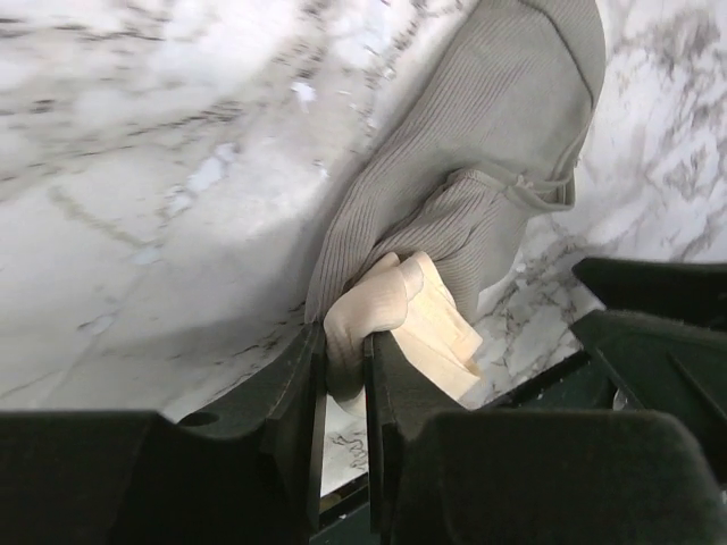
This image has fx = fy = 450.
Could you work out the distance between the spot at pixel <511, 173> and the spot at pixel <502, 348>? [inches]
Straight-line distance, the spot at pixel <511, 173> to the spot at pixel <502, 348>: 4.6 inches.

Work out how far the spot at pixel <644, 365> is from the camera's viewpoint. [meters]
The spot at pixel <644, 365> sits 0.180 meters from the camera.

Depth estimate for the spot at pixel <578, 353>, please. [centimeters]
The spot at pixel <578, 353> has a depth from the camera of 32.9 centimeters.

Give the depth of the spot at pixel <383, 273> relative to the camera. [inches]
Measured from the camera, the spot at pixel <383, 273> is 5.7 inches away.

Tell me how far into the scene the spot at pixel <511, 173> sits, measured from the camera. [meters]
Seen from the camera, the spot at pixel <511, 173> lies at a depth of 0.182 meters.

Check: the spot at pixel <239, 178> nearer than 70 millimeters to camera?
No.

